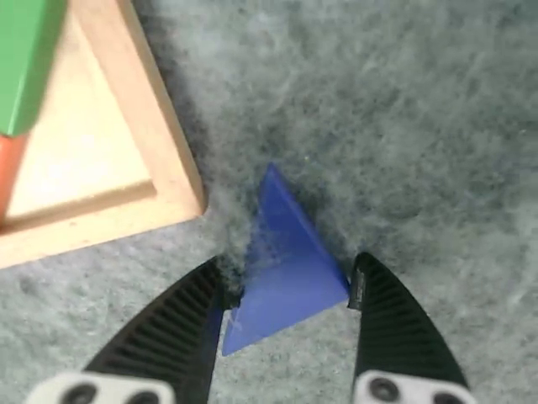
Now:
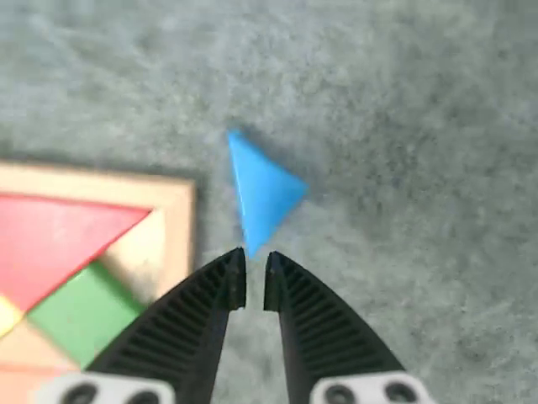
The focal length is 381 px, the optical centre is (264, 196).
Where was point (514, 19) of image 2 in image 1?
out of view
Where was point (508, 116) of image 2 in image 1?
out of view
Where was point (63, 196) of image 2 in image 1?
out of view
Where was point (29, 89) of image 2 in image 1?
out of view
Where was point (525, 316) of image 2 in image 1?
out of view
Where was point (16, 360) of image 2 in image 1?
out of view
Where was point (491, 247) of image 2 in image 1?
out of view
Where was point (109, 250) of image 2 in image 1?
out of view
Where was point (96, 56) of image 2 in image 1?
out of view
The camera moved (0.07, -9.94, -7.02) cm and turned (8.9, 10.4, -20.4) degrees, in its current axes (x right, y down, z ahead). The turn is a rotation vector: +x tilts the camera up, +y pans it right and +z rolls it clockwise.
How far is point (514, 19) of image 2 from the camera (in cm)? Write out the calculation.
Same point in image 1: out of view, so can't triangulate
Depth ≈ 12.8 cm
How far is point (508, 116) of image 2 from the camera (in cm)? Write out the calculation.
Same point in image 1: out of view, so can't triangulate
Depth ≈ 13.6 cm
